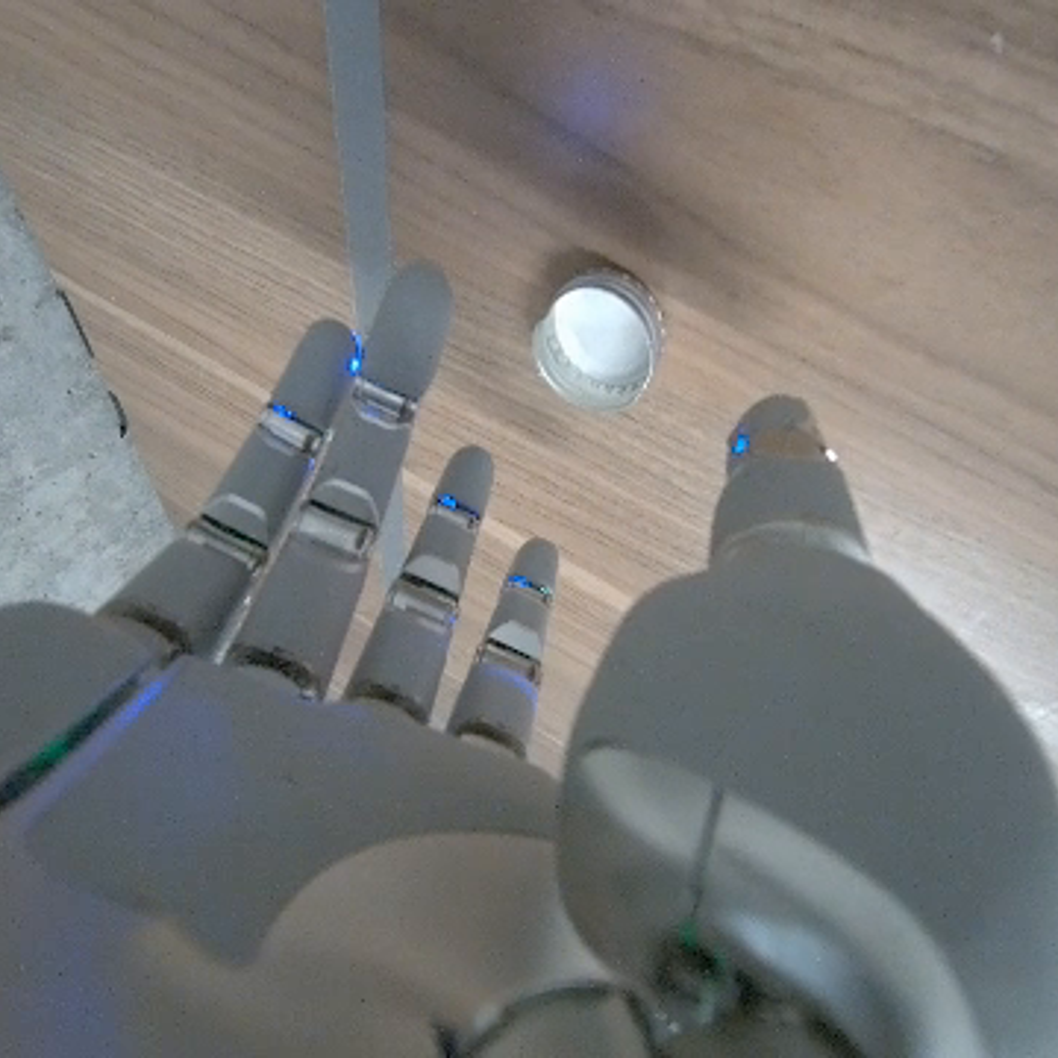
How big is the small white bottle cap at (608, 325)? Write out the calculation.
Real size ≈ 4.2 cm
Edge pixels: (565, 399), (636, 280)
Apparent size = √((636 - 565)² + (399 - 280)²) = 139 px
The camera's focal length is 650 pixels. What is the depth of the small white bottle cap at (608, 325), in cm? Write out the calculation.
Depth = focal length · real size / apparent size = 650 · 4.2 / 139 = 19.6 cm
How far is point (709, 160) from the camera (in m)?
0.155
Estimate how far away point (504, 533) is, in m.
0.300
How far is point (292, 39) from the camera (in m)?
0.190
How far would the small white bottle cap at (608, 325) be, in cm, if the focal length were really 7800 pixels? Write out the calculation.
Depth = focal length · real size / apparent size = 7800 · 4.2 / 139 = 235.7 cm
